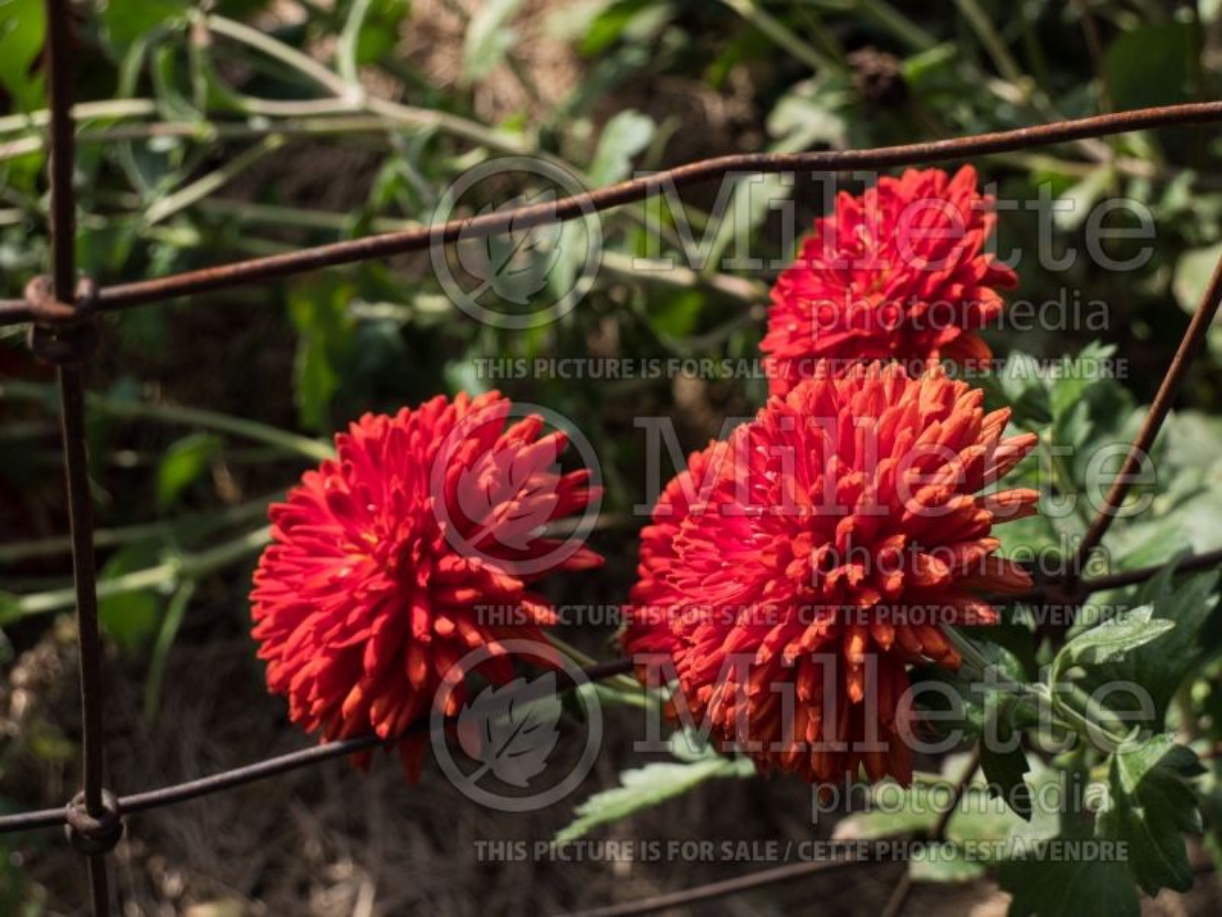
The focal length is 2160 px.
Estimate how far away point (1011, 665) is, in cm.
34.6
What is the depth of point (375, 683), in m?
0.345
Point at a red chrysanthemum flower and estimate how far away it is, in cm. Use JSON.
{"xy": [827, 566], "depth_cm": 32.2}
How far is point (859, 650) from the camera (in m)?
0.315
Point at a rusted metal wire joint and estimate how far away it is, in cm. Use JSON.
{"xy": [61, 323], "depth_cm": 32.3}
